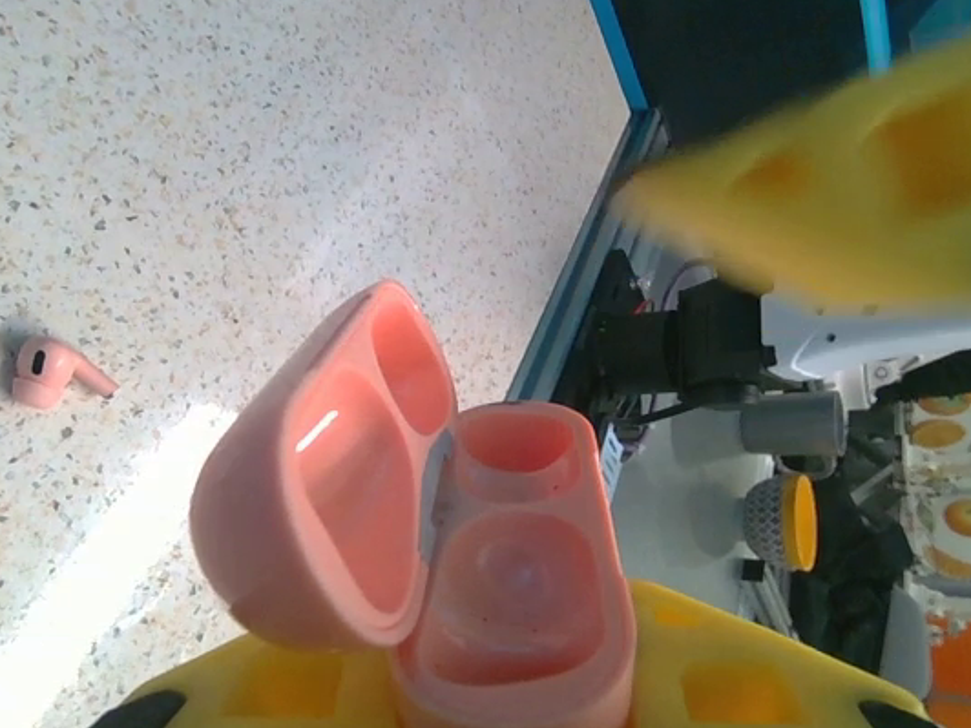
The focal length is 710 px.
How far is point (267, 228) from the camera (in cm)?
30.2
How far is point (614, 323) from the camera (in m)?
0.54
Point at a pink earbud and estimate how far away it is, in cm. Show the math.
Pixel: (48, 364)
Edge pixels: (49, 408), (78, 351)
Size in pixels = sqrt((78 - 49)**2 + (408 - 351)**2) = 64 px
Physical size ~ 1.9 cm
Distance from the camera = focal length * physical size / size in pixels = 710 * 1.9 / 64 = 21.1 cm
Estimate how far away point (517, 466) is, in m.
0.10
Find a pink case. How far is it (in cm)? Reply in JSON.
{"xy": [365, 515], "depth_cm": 6.4}
